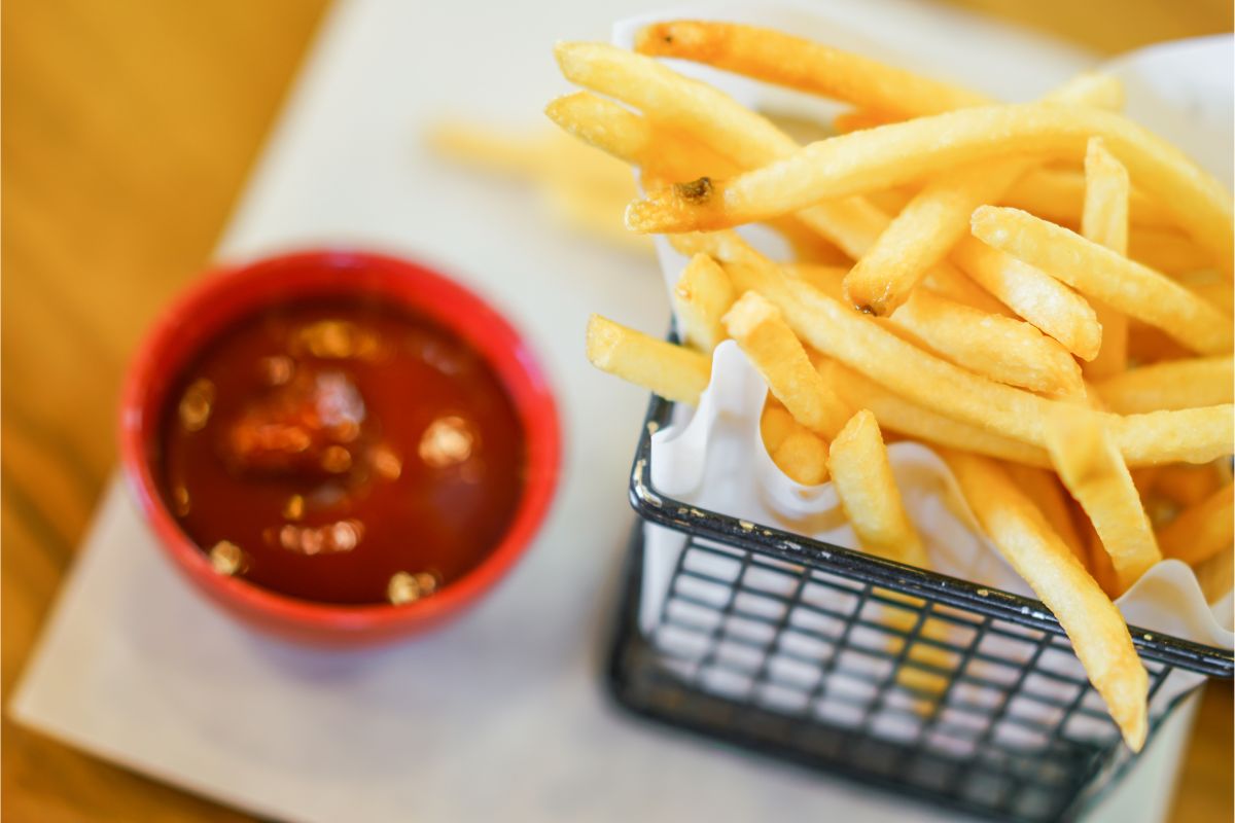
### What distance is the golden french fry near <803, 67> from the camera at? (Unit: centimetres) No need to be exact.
Approximately 28 cm.

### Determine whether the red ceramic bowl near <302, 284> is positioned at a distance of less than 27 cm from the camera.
no

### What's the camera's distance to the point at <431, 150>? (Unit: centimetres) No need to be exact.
41 cm or so.

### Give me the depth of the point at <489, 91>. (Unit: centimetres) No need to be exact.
Depth: 42 cm.

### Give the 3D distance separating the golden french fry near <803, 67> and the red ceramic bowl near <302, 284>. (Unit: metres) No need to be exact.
Looks like 0.12 m.

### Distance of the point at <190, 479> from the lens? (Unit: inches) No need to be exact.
Close to 13 in.

